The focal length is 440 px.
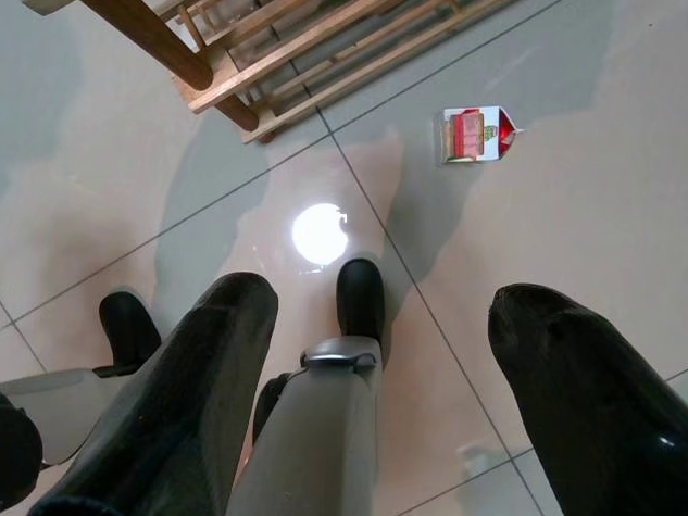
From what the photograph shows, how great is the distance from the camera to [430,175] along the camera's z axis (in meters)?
0.635

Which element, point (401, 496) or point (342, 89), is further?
point (401, 496)

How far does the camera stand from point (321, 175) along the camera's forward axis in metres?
0.662

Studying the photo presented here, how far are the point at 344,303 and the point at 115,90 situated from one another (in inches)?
18.79

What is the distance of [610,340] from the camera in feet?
0.226

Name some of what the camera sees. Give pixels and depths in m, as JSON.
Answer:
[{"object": "small carton", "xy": [475, 134], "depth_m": 0.563}]

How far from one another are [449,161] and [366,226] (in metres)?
0.156

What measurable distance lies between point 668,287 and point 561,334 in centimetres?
72.2

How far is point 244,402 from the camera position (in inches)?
3.17

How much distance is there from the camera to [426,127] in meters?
0.631

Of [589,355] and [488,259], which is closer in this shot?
[589,355]

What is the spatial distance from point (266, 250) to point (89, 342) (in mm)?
333

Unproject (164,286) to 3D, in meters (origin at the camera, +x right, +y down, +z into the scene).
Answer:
(-0.288, 0.045, 0.691)

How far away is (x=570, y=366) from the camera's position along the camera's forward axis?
0.071 metres

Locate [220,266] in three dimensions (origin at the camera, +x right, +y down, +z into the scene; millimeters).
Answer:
(-197, 14, 688)

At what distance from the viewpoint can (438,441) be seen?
692 mm

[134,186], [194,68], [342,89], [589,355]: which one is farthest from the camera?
[134,186]

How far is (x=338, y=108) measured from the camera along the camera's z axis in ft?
2.103
